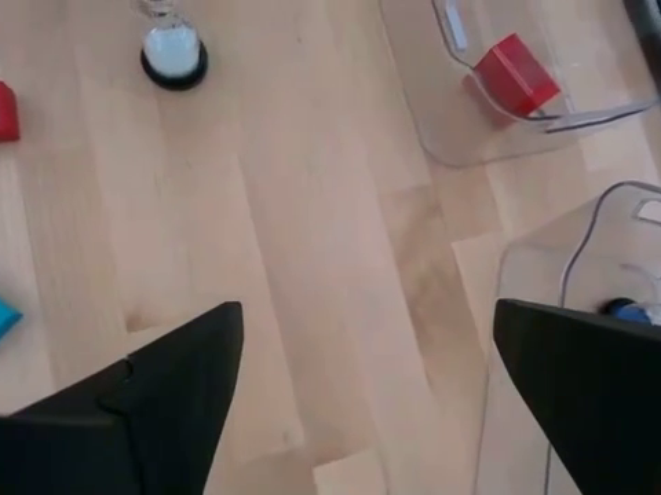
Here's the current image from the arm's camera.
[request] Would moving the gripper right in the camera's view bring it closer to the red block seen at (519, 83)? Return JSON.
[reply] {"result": "yes"}
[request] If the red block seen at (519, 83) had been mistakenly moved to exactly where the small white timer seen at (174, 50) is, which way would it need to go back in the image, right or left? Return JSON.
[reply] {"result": "right"}
